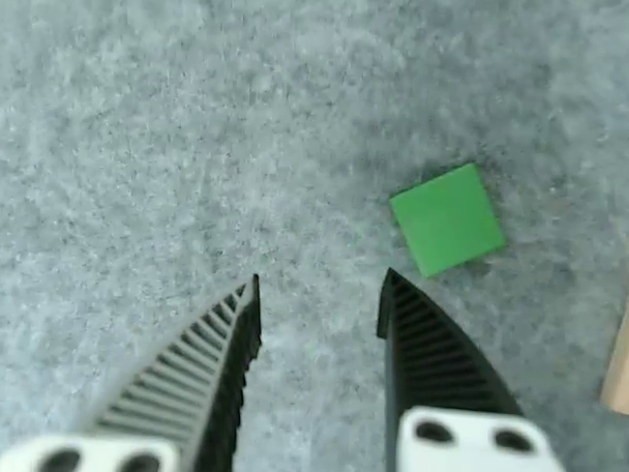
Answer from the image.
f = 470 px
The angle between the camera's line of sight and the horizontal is 84°.
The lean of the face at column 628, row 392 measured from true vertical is 88°.
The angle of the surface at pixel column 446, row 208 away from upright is 89°.
